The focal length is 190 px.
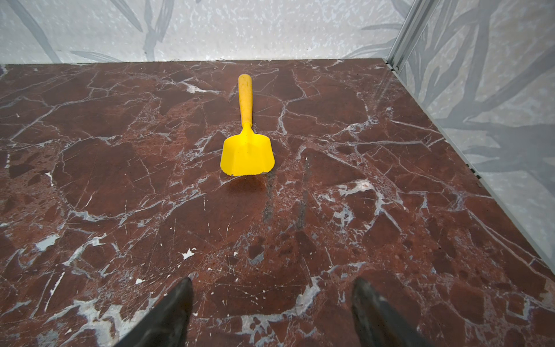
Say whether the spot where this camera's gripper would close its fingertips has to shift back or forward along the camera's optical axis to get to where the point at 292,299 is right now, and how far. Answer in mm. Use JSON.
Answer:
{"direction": "forward", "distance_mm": 100}

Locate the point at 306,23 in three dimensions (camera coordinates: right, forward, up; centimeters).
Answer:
(8.1, 43.7, 31.9)

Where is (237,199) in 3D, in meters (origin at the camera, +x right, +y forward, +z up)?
(-0.043, 0.252, -0.030)

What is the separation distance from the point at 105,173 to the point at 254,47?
0.390 m

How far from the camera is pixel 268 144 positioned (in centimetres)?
28.2

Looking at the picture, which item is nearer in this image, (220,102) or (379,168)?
(379,168)

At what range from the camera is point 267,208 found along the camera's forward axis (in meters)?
0.246

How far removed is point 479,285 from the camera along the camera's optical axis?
20.7cm

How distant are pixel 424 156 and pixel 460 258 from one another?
0.145 m

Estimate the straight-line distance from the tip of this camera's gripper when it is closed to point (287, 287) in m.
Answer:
0.122

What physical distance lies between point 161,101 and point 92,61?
25.9 centimetres

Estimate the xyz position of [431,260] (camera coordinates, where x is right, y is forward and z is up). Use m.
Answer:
(0.182, 0.219, -0.090)

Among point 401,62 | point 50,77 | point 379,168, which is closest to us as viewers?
point 379,168

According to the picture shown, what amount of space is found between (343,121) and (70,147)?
430 mm

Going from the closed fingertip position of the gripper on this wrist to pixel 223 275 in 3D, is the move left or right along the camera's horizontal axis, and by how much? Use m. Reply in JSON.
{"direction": "left", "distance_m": 0.048}

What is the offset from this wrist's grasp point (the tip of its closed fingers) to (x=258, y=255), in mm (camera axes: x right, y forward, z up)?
(-12, 122, -32)

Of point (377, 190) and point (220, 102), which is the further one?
point (220, 102)

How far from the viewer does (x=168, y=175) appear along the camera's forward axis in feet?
0.881

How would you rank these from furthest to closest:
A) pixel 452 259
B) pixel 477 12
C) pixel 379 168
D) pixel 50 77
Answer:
pixel 50 77, pixel 477 12, pixel 379 168, pixel 452 259

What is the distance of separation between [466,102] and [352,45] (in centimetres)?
26.5

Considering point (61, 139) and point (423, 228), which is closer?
point (423, 228)

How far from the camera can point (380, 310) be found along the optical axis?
70 millimetres

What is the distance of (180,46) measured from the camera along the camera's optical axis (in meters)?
0.444

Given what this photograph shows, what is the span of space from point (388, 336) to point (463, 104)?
1.571 ft

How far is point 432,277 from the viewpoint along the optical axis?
0.210 meters

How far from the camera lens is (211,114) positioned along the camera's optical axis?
0.340m

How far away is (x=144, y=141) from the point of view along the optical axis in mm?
300
